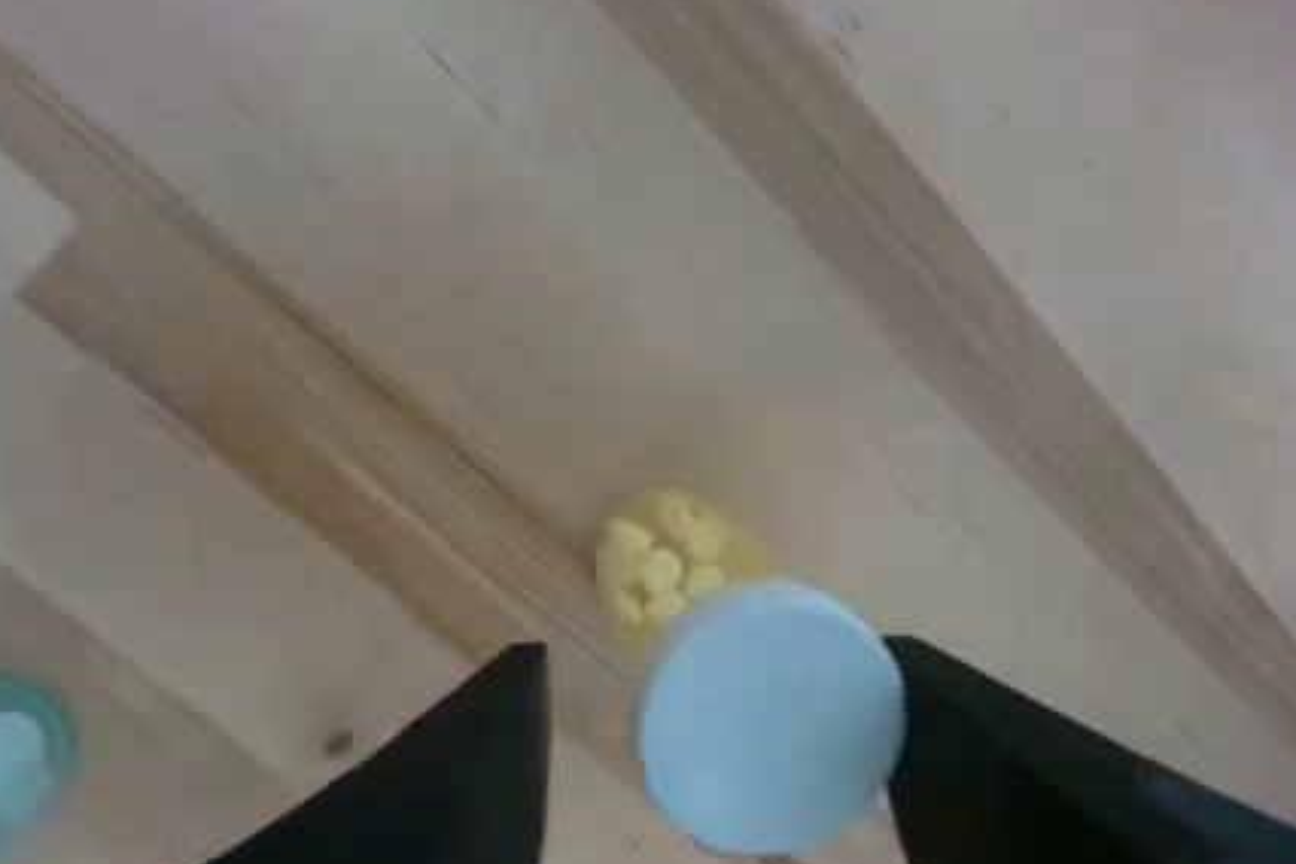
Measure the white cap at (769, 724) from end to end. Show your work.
Actual size ≈ 2.7 cm
Edge pixels: (769, 582), (769, 853)
Size in pixels = 853 - 582 = 271 px
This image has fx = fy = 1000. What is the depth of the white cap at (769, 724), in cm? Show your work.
Distance from the camera = focal length × actual size / size in pixels = 1000 × 2.7 / 271 = 10.0 cm
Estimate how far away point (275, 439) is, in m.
0.143
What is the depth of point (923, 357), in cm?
15.3
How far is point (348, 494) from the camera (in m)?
0.147
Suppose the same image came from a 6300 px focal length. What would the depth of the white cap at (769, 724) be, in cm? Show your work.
Distance from the camera = focal length × actual size / size in pixels = 6300 × 2.7 / 271 = 62.8 cm
